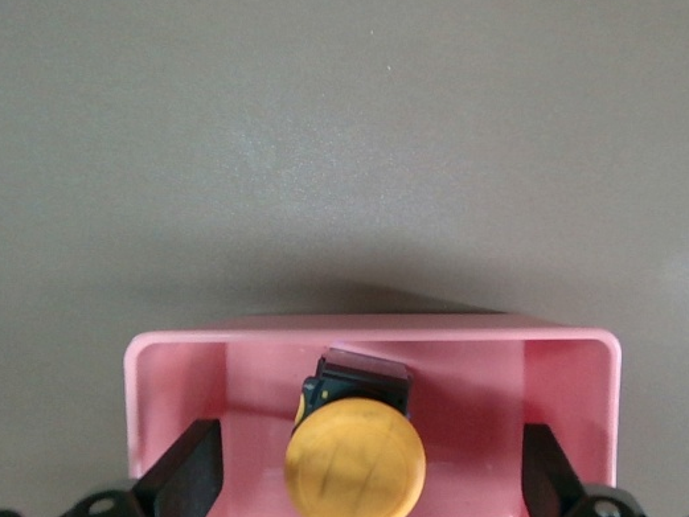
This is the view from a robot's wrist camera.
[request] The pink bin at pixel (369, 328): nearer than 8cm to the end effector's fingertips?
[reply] yes
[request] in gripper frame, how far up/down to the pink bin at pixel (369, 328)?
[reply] up 3.2cm
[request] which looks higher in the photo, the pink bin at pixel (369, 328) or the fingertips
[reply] the pink bin at pixel (369, 328)
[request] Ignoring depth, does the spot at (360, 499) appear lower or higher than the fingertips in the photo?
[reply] lower
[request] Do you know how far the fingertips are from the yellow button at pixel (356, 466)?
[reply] ~2.7cm
